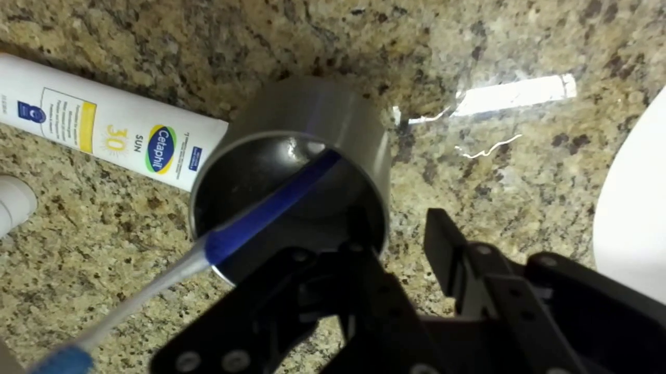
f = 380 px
Prompt: What is the true 3D distance from the sunscreen tube near x=110, y=119 to point x=417, y=290? Answer in a sentence.
Response: The distance separating the sunscreen tube near x=110, y=119 and point x=417, y=290 is roughly 9.5 inches.

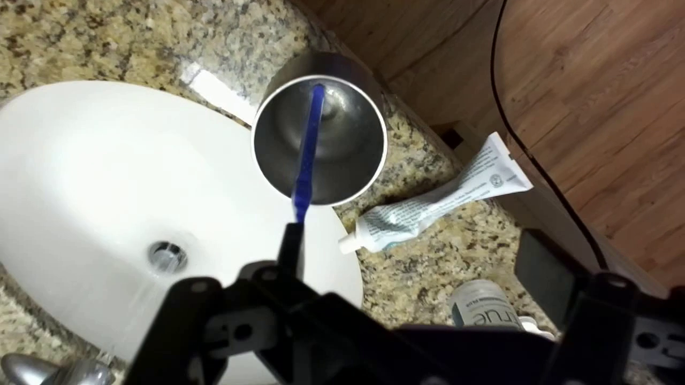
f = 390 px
Prompt: What is the true 3D distance from point x=542, y=40 to point x=645, y=201? Answer in a sentence.
Response: The distance separating point x=542, y=40 and point x=645, y=201 is roughly 26.9 inches.

